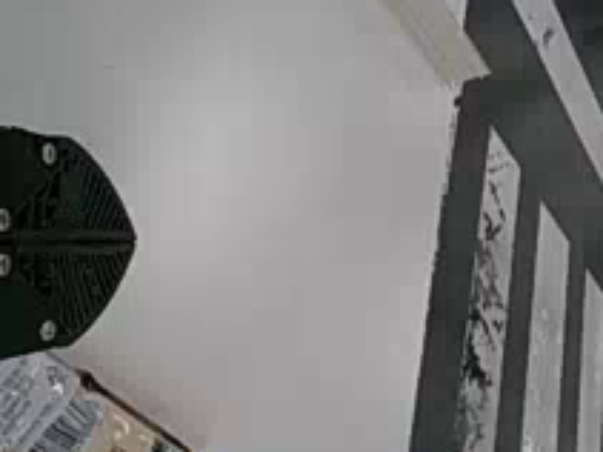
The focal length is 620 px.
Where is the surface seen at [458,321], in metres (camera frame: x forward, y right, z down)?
(2.402, 0.616, 0.375)

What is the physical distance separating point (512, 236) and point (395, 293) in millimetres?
2581

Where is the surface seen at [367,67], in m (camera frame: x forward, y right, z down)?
(0.555, 0.059, -0.141)

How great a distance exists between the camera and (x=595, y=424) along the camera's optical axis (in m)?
3.893

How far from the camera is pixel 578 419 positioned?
11.799 feet

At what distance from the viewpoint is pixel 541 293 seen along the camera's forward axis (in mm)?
3232

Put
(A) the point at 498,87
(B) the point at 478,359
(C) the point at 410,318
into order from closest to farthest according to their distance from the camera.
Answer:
(C) the point at 410,318 < (B) the point at 478,359 < (A) the point at 498,87

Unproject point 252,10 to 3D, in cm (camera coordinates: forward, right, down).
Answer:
(44.0, -3.4, -15.2)

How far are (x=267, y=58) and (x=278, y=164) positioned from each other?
0.076 m

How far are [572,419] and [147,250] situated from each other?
12.187 feet

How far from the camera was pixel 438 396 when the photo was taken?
7.294 feet

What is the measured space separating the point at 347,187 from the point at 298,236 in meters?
0.077

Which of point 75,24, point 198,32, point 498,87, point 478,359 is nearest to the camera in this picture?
point 75,24

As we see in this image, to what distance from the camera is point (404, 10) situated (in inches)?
23.74

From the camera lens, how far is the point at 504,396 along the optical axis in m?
2.715

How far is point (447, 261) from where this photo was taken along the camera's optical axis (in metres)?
2.368

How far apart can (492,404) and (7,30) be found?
264.7 cm

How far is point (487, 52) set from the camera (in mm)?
2873

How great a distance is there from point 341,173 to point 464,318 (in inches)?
82.02

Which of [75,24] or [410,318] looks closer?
[75,24]

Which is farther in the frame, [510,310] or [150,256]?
[510,310]

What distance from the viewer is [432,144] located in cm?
64.1

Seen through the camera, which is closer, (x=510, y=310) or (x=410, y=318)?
(x=410, y=318)
